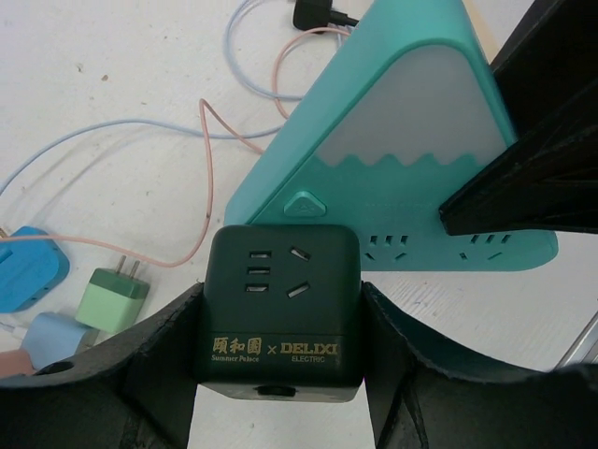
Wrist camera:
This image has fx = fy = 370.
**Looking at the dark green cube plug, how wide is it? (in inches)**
2

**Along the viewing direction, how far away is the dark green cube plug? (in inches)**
5

